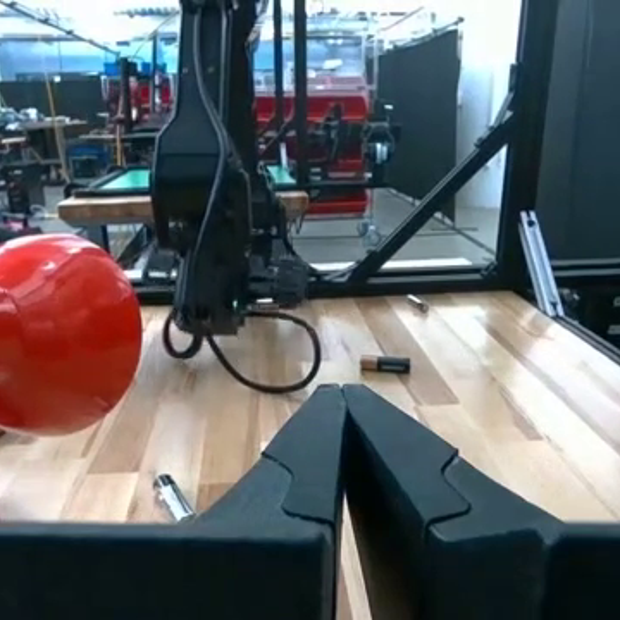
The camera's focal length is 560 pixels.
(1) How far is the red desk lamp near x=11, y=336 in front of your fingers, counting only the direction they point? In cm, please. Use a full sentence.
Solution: In the gripper's forward direction, the gap from the tips to the red desk lamp near x=11, y=336 measures 16.0 centimetres.
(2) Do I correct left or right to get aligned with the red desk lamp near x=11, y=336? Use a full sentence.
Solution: Horizontally, the red desk lamp near x=11, y=336 is offset from the gripper to the left.
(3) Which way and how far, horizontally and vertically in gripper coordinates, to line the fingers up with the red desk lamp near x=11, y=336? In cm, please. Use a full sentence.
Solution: The alignment correction needed for the red desk lamp near x=11, y=336 in the gripper's frame is 15.3 centimetres left and 4.9 centimetres down.
